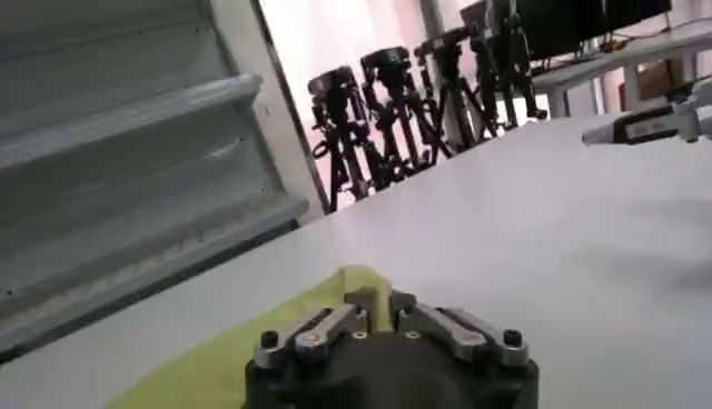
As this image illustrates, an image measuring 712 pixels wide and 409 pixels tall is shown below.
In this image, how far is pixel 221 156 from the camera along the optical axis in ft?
4.206

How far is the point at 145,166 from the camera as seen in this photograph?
118.2 centimetres

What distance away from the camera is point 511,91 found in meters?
1.560

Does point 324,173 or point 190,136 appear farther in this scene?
point 324,173

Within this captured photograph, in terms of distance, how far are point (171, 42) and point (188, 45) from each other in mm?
51

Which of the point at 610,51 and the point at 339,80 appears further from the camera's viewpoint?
the point at 610,51

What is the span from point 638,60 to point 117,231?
6.305ft

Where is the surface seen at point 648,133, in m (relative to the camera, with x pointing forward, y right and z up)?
(0.253, 0.202, 0.052)

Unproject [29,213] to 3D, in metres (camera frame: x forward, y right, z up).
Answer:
(1.066, -0.959, -0.014)

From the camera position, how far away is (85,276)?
1022 millimetres

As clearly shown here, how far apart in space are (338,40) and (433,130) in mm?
622

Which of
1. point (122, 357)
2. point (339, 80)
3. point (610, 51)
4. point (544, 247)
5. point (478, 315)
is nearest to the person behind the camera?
point (478, 315)

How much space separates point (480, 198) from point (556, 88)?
4.416ft

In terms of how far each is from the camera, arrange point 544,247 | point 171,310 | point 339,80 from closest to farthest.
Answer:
point 544,247 < point 171,310 < point 339,80

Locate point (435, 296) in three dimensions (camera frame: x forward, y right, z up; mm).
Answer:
(298, 64, -71)

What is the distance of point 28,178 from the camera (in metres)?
1.057

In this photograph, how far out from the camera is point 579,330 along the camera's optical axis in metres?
0.218

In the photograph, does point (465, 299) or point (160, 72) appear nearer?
point (465, 299)

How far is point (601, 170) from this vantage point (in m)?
0.432

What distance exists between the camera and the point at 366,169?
126.1 centimetres

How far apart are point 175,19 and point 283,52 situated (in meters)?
0.433

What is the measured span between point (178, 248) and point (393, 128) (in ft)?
2.715

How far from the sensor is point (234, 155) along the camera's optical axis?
129.8 cm
